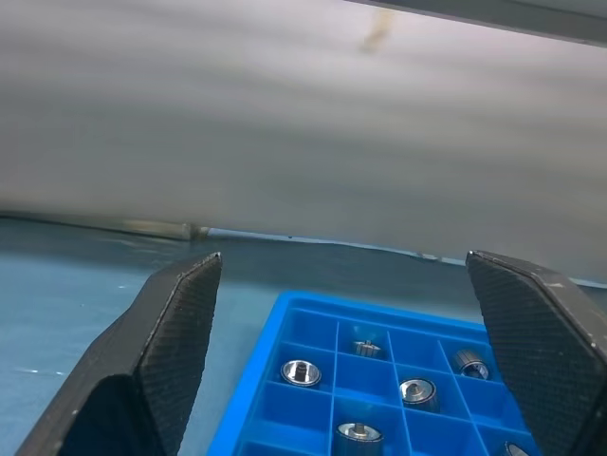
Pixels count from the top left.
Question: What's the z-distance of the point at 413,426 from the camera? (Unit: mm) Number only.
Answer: 269

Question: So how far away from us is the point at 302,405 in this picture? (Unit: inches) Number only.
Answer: 10.8

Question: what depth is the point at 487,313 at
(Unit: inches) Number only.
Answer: 3.8

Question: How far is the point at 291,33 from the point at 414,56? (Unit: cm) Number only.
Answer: 19.9

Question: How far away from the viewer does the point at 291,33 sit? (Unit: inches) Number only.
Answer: 22.4

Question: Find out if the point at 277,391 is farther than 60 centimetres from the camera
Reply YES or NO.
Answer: NO

